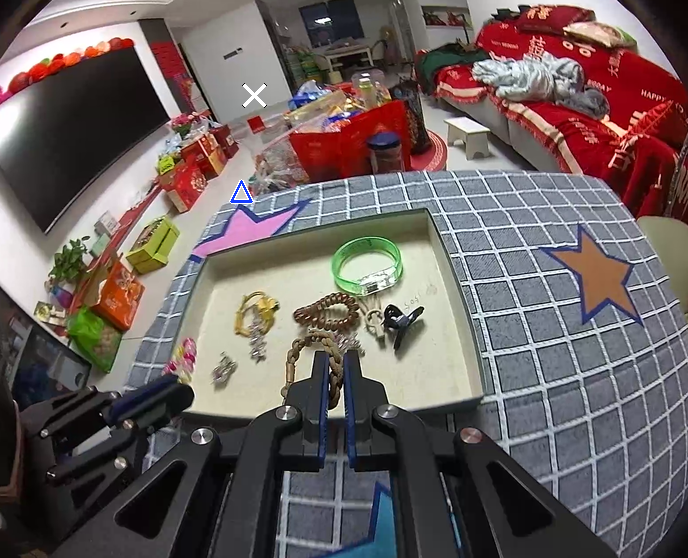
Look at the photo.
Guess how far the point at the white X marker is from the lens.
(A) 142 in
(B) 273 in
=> A
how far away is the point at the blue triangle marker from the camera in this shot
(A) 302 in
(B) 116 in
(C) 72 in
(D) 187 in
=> C
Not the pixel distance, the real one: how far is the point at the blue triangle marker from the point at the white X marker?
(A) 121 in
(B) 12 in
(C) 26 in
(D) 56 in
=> A
